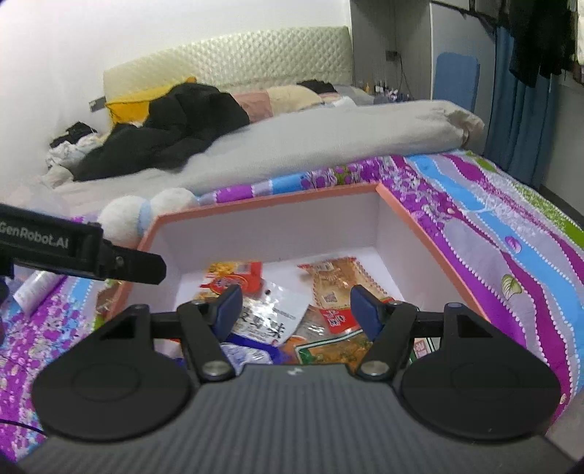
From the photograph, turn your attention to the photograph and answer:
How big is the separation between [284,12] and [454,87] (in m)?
1.250

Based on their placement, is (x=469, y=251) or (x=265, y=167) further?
(x=265, y=167)

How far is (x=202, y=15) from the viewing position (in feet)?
4.473

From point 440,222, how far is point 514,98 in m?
2.007

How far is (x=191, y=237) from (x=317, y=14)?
193.1 centimetres

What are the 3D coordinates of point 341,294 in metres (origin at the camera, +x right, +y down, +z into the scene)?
(0.057, 0.088, 0.336)

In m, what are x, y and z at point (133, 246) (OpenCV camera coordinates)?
(-0.304, 0.039, 0.440)

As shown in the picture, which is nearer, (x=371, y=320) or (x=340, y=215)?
(x=371, y=320)

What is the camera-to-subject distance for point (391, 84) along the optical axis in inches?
71.35

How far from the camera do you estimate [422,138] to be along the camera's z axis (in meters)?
0.716

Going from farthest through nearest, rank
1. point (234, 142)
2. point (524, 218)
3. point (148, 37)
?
point (148, 37) > point (234, 142) > point (524, 218)

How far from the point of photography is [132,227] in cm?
42.9

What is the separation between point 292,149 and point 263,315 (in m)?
0.451

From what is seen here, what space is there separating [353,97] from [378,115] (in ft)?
1.430

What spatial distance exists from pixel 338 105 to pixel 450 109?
0.444 m

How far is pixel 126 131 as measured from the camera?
70.1 centimetres

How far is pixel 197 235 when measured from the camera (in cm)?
38.5

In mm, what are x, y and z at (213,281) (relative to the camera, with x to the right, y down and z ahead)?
(-117, 79, 365)

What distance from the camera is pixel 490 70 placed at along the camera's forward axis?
1.466 m

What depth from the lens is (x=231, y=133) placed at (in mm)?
868

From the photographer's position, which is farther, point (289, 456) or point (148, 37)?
point (148, 37)

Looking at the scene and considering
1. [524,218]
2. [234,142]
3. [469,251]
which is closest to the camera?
[469,251]

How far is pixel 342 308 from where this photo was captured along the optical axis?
30.8 cm
